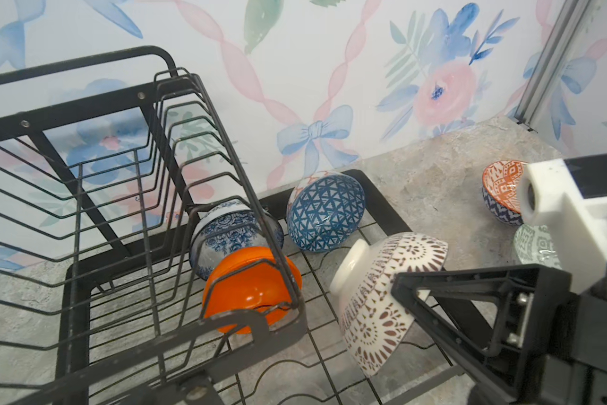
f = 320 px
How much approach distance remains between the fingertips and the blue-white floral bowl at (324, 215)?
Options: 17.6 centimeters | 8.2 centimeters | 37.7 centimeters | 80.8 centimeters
37.7 centimeters
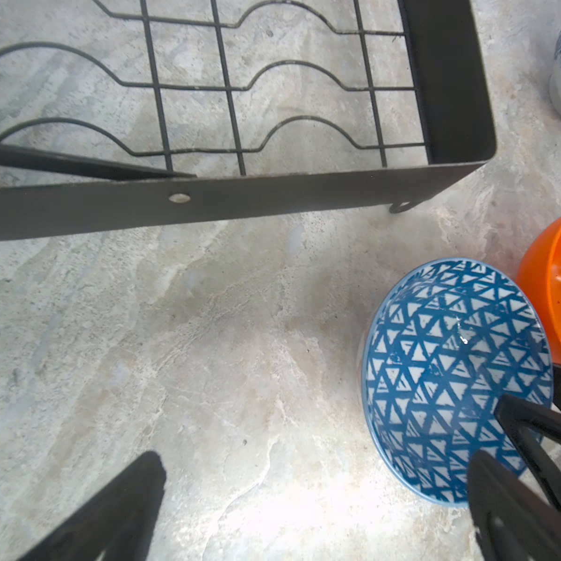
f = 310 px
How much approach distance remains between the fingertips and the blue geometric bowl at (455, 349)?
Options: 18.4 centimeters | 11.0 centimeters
11.0 centimeters
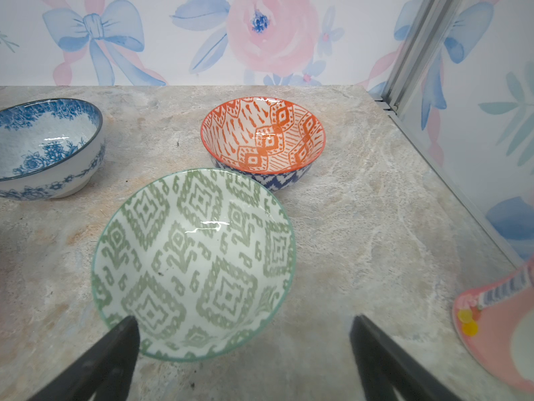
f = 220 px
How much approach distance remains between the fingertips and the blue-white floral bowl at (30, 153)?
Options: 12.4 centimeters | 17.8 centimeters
17.8 centimeters
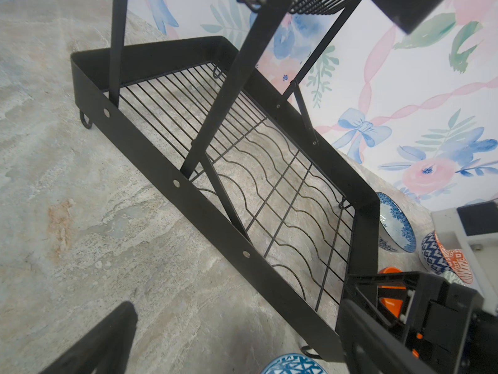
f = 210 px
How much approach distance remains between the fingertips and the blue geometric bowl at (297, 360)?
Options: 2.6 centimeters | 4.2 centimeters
4.2 centimeters
